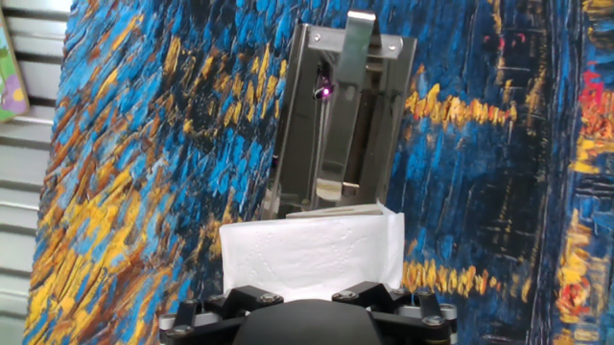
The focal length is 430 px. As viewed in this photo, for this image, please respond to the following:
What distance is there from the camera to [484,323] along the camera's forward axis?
0.357m

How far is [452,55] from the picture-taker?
364 mm

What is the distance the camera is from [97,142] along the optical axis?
1.290 feet

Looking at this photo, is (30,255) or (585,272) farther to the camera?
(30,255)

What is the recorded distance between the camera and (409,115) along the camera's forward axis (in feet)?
1.205

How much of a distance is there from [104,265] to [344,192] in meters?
0.226

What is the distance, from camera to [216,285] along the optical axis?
380 millimetres

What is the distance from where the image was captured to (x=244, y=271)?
8.38 inches

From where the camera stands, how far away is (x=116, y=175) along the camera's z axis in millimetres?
391

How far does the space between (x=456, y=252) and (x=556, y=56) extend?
0.181m

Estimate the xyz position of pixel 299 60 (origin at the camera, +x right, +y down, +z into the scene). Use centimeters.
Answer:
(-1.0, -10.2, 37.4)

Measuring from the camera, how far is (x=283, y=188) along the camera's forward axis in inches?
14.76

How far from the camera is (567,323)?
0.350m

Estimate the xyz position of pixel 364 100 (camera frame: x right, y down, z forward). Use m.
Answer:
(0.045, -0.066, 0.366)

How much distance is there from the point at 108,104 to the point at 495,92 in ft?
1.105

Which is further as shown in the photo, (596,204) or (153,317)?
(153,317)

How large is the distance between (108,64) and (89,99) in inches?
1.41

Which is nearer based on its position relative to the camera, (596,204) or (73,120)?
(596,204)

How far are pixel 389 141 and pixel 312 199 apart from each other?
8.2cm

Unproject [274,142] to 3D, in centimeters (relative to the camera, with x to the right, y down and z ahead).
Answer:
(-3.2, -3.2, 37.7)

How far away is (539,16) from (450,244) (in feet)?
0.663
